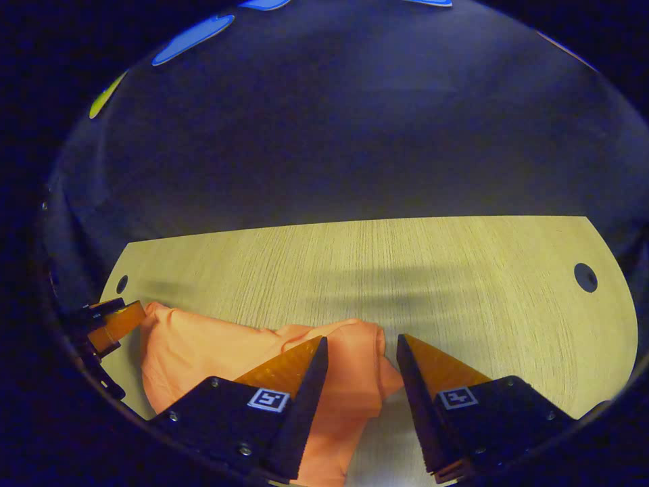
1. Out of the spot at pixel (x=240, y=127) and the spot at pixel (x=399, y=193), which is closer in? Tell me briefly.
Should be the spot at pixel (x=240, y=127).
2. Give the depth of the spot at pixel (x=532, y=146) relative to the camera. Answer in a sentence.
The camera is 6.7 in from the spot at pixel (x=532, y=146).
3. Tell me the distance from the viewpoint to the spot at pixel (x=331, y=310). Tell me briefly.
10.7 in, roughly.
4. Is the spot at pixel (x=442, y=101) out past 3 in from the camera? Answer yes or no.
Yes.
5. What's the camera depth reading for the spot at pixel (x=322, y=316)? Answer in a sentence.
It's roughly 10.5 in from the lens.
